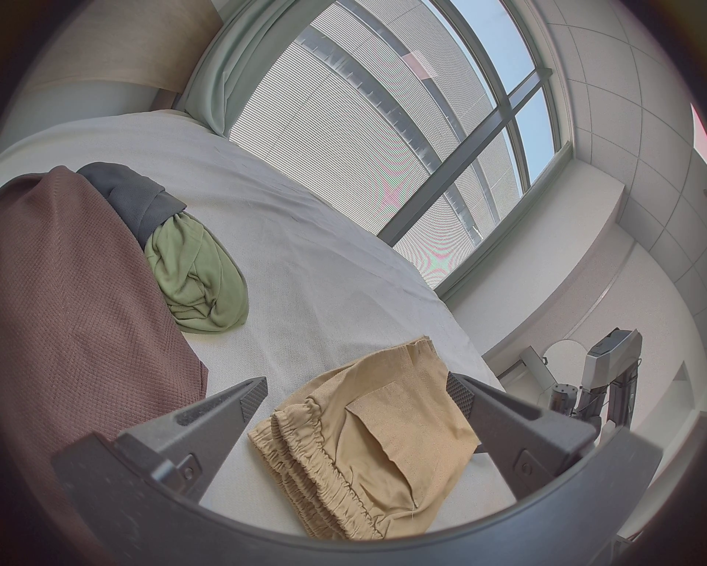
Camera-to-spot at (419, 371) range?
A: 0.328 m
B: 0.643 m
Answer: A
What's the as-the-crow-flies distance from the spot at (193, 188) to the spot at (465, 381)?
A: 0.747 m
B: 0.430 m
Answer: B
depth check: the spot at (483, 326) vs the spot at (315, 305), which is farther
A: the spot at (483, 326)
B: the spot at (315, 305)
Answer: A
Between the spot at (419, 371) and the spot at (363, 343), how far is it?
A: 0.259 m
B: 0.030 m
C: 0.127 m
D: 0.062 m
Answer: C
Range to the spot at (193, 188)?
A: 0.551 m
B: 0.251 m
Answer: B
Between the spot at (432, 166) and the spot at (465, 381), what's closest to the camera?
A: the spot at (432, 166)
B: the spot at (465, 381)
Answer: B
Depth reading at the spot at (363, 343)?
A: 0.539 m
B: 0.306 m
Answer: B
In the actual world, the spot at (483, 326) is how far from the spot at (432, 166)?
A: 1.607 m
B: 6.899 m
C: 3.330 m
Answer: A
